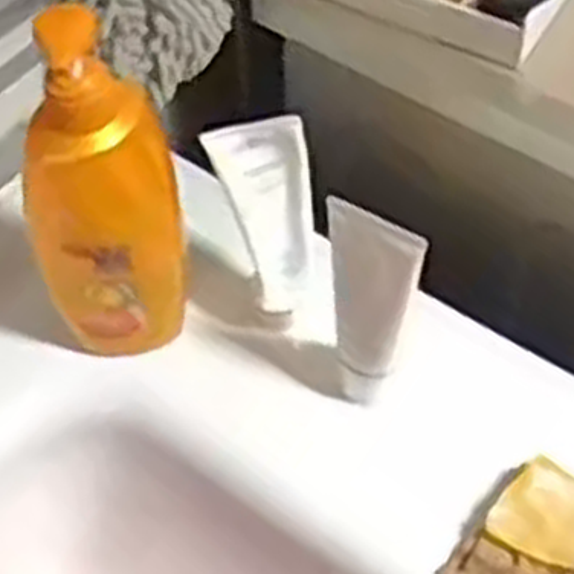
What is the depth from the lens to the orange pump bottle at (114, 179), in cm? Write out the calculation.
Edges: (65, 2), (128, 355)
True size parallel to the image plane ≈ 20.8 cm
Size in pixels = √((128 − 65)² + (355 − 2)²) = 359 px
Focal length ≈ 1220 px
Distance = focal length × true size ÷ size in pixels = 1220 × 20.8 ÷ 359 = 70.7 cm
